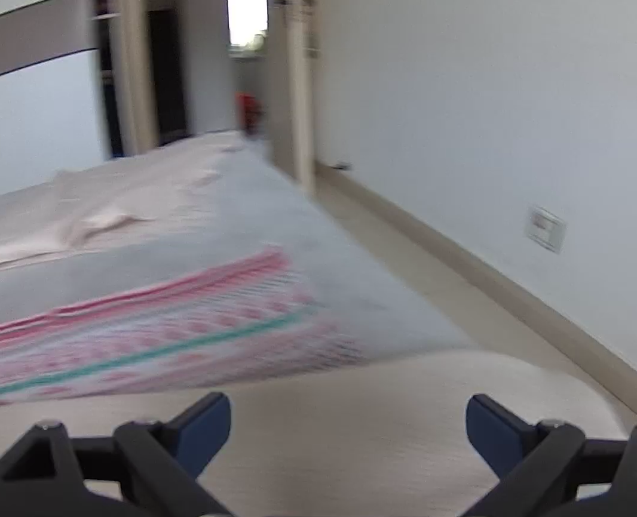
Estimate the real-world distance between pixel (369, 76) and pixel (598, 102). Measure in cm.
90.5 centimetres
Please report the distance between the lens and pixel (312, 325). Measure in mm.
392 millimetres
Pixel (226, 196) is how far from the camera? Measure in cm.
76.4 centimetres
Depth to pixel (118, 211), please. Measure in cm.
68.9 centimetres
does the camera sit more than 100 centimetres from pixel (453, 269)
yep
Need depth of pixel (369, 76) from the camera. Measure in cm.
147.3 centimetres
